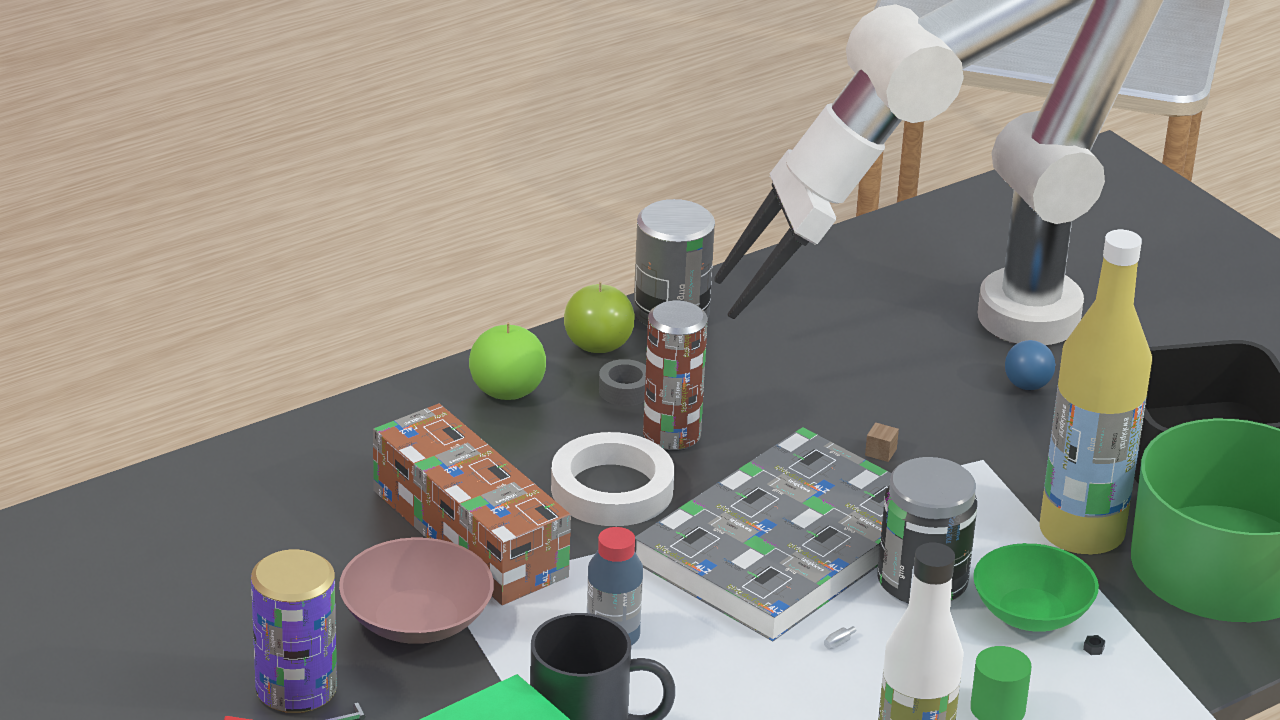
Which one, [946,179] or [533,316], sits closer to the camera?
[533,316]

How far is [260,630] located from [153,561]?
23.2cm

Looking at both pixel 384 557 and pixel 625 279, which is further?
pixel 625 279

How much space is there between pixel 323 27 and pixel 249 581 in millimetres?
2355

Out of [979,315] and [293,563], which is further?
[979,315]

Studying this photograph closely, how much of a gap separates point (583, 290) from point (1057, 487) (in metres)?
0.511

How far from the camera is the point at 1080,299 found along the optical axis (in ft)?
10.043

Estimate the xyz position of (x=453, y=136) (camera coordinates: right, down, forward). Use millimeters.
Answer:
(-275, -330, 4681)

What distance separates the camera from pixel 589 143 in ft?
15.348

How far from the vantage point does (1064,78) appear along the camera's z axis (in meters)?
2.942

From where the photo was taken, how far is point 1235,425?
2.794 metres

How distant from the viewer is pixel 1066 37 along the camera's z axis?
13.214 ft

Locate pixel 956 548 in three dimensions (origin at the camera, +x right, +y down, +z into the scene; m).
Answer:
(0.267, 0.159, 2.675)

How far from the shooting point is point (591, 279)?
4369 millimetres

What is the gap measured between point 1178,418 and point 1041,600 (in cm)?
32.3

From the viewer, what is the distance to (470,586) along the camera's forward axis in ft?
8.798

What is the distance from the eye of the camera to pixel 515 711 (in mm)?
2457
